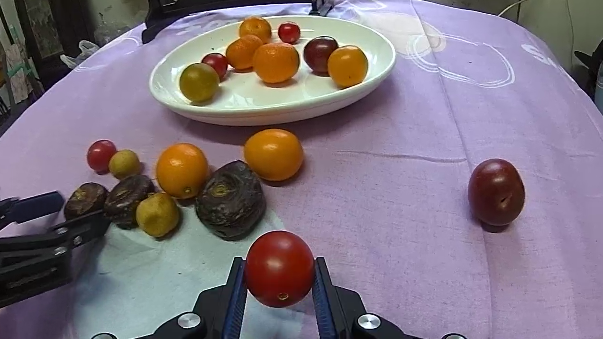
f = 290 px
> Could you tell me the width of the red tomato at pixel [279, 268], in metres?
0.027m.
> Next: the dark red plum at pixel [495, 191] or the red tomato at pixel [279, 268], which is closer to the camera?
The red tomato.
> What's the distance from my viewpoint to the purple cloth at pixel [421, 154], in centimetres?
19.9cm.
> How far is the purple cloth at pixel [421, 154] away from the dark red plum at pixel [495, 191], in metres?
0.072m.
